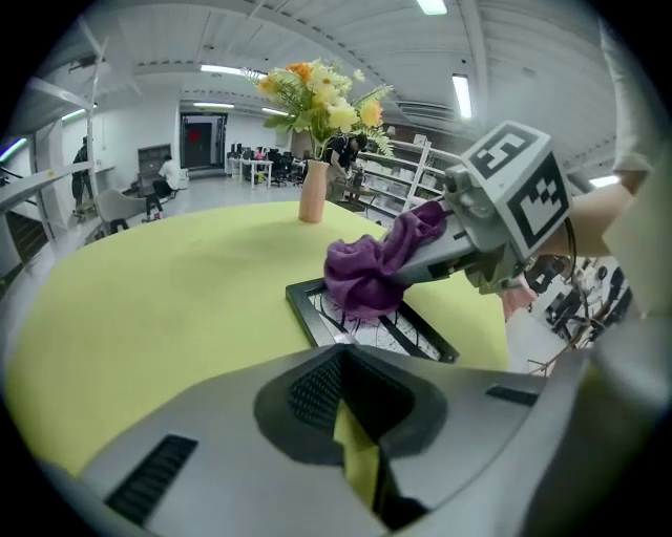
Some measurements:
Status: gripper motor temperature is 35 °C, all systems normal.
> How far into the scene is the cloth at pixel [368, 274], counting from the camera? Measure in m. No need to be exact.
0.16
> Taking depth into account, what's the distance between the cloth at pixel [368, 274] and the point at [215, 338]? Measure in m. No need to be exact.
0.15
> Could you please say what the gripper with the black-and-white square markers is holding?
A crumpled purple cloth.
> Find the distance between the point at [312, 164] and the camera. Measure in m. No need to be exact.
0.29
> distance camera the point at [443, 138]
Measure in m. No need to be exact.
2.81
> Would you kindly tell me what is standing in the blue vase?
The vase is actually a pinkish-orange colour rather than blue, and it holds a bouquet of flowers.
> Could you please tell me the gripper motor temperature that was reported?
The reported gripper motor temperature is 35 °C.
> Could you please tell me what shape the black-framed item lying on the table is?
The black-framed item is rectangular.
